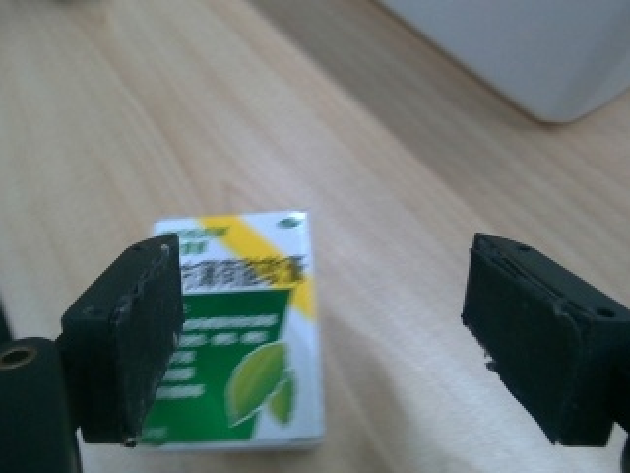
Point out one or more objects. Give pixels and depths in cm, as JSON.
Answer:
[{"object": "green box", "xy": [251, 345], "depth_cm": 10.9}]

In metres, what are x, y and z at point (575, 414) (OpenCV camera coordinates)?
(0.042, 0.029, 0.072)

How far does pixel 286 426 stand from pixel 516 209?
0.429 ft

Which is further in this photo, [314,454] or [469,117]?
[469,117]

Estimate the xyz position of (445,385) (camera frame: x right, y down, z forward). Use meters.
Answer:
(0.044, 0.051, 0.148)

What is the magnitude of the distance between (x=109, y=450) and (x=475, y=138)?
19.1cm

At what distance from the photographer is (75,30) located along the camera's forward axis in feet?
0.77

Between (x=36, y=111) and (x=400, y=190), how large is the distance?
0.18 metres

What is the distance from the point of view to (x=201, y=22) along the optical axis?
0.774 feet

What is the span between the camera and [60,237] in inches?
6.87

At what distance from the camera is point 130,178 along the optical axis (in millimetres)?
188

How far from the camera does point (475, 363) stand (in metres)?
0.15

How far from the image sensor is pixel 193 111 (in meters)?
0.21

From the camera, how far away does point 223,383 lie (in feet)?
0.34

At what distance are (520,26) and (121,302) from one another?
7.14 inches

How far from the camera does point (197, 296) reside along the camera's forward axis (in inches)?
4.52

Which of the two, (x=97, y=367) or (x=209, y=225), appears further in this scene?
(x=209, y=225)

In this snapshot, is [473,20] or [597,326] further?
[473,20]
